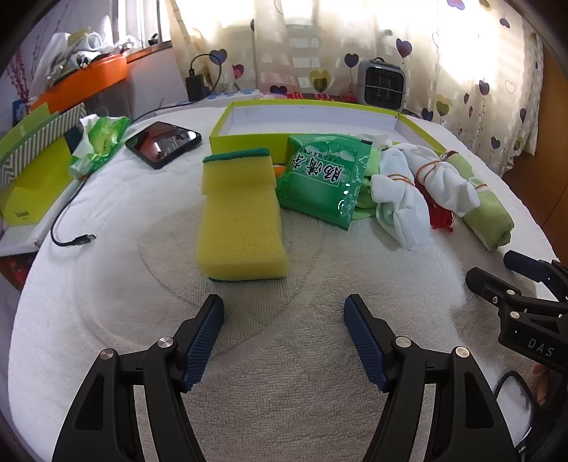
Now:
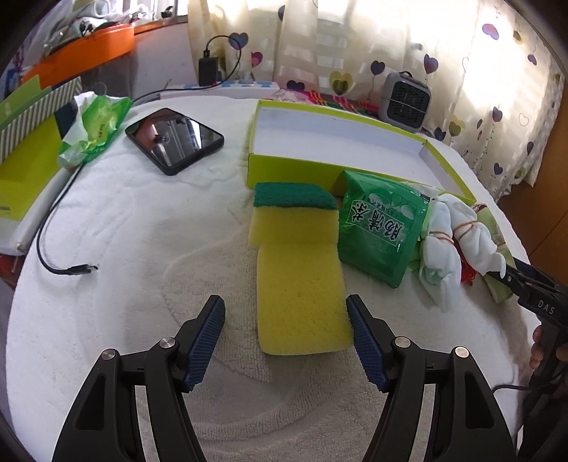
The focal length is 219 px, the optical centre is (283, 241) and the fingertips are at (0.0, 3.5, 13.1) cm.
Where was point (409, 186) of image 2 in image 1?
[351, 136]
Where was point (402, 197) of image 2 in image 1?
[341, 144]
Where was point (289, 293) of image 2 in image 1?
[226, 220]
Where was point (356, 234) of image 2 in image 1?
[296, 181]
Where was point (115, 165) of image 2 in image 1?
[116, 168]
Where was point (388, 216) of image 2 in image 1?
[327, 162]
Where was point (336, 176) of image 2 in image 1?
[285, 145]
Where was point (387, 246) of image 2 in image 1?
[329, 188]
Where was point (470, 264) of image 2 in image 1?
[439, 204]
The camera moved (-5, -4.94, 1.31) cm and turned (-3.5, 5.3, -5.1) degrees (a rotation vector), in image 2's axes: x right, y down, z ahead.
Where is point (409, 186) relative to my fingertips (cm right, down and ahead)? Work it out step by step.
Same point in image 1: (351, 136)
Lens distortion: too large to triangulate
Depth by eye ~ 14.5 cm
Right of the camera ~ 9.7 cm
Down from the camera ~ -4.2 cm
Offset = (right, down, depth) - fingertips = (9.7, -4.2, 14.5) - (0.0, 3.5, 13.1) = (9.7, -7.7, 1.4) cm
Is that point where the fingertips would close? no
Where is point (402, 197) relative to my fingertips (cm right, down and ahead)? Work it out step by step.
Same point in image 1: (341, 144)
Lens distortion: too large to triangulate
Depth by eye ~ 14.3 cm
Right of the camera ~ 8.8 cm
Down from the camera ~ -3.2 cm
Offset = (right, down, depth) - fingertips = (8.8, -3.2, 14.3) - (0.0, 3.5, 13.1) = (8.8, -6.7, 1.2) cm
Is that point where the fingertips would close? no
